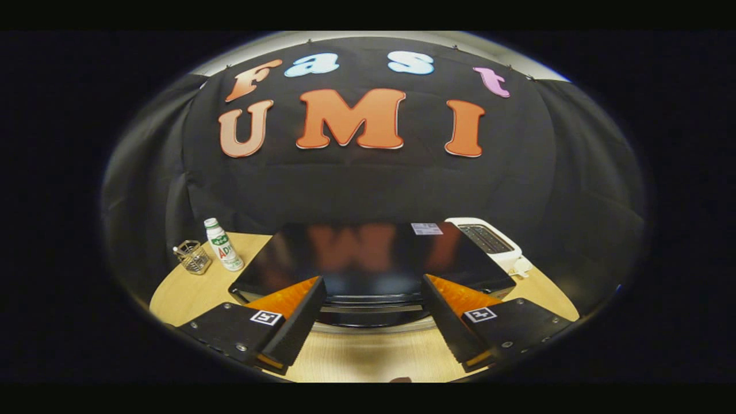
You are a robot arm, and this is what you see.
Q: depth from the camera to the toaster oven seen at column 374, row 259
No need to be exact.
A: It's 25 centimeters away.
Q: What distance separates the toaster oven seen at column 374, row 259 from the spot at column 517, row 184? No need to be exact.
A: Estimated: 79 centimeters.
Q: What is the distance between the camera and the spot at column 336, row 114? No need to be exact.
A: 54 centimeters from the camera.
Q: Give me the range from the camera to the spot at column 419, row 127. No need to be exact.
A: It's about 57 centimeters away.
